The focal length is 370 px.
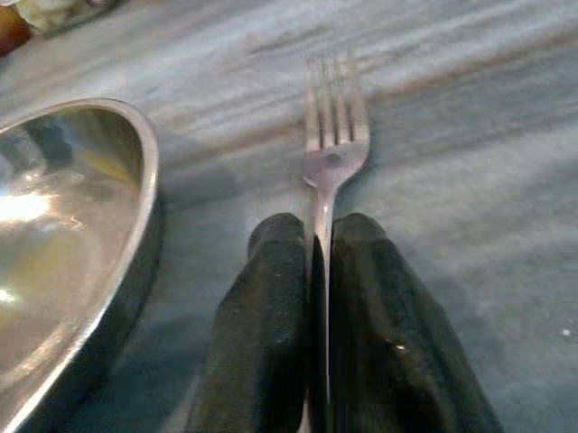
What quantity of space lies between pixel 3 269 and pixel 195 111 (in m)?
0.10

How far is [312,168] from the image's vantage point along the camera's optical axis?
0.406 ft

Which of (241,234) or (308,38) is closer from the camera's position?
(241,234)

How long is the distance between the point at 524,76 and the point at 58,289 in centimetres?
17.8

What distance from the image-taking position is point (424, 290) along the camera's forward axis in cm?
7.5

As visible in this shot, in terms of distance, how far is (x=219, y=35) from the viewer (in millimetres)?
224

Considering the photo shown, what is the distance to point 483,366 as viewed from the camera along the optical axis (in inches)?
2.95

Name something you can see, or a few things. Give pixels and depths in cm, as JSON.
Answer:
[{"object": "fork", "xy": [334, 159], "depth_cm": 12.3}]

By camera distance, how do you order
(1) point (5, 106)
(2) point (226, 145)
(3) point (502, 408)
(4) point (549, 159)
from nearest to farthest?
(3) point (502, 408)
(4) point (549, 159)
(2) point (226, 145)
(1) point (5, 106)

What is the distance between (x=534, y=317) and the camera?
78 millimetres

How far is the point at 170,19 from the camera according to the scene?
10.84 inches

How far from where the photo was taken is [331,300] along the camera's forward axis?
0.08m

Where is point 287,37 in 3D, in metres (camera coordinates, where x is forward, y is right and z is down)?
(0.192, -0.001, -0.092)

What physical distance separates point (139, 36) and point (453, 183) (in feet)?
0.87

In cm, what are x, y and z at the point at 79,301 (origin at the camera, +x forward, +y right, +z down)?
(12.6, -7.2, 3.1)

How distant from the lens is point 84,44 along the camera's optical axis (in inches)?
12.25

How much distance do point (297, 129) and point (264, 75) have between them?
50 millimetres

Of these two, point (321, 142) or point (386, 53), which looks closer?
point (321, 142)
